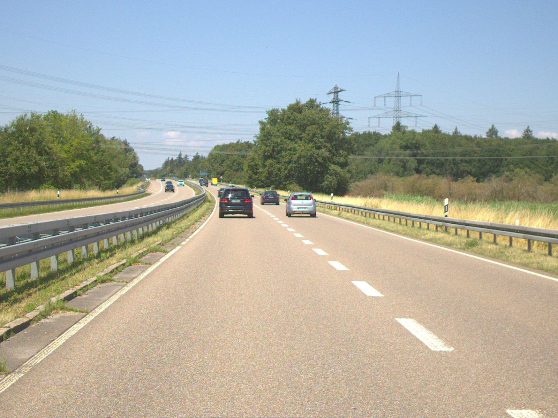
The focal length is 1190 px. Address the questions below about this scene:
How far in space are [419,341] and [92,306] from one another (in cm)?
464

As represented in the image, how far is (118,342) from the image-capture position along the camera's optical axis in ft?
38.3

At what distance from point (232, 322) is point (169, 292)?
13.2 ft

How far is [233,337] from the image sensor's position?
1222 cm

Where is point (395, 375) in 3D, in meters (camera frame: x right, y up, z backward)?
(0.95, -1.34, -9.71)

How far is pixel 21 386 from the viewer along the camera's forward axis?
9.07m

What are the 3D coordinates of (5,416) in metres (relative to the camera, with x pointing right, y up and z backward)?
(-1.83, -1.38, -7.97)

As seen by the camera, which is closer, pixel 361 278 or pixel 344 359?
pixel 344 359

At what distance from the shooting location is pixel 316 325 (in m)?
13.3

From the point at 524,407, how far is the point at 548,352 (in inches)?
116

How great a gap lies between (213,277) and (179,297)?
3891 mm

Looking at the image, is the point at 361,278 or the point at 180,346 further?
the point at 361,278

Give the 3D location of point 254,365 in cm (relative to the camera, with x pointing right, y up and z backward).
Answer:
(-21, -134, -1028)

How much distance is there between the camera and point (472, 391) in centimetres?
906

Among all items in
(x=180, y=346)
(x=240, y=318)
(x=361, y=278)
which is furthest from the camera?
(x=361, y=278)

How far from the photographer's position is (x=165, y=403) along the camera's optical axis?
8413mm

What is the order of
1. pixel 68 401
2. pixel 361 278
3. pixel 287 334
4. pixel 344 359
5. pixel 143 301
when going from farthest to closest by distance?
pixel 361 278 > pixel 143 301 > pixel 287 334 > pixel 344 359 > pixel 68 401

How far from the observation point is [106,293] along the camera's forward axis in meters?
17.1

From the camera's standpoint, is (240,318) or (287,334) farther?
(240,318)

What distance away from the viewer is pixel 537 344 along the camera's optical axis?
1191cm

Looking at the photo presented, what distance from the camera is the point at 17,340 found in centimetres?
1179

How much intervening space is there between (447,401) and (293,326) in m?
4.66

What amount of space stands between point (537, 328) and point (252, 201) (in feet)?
172
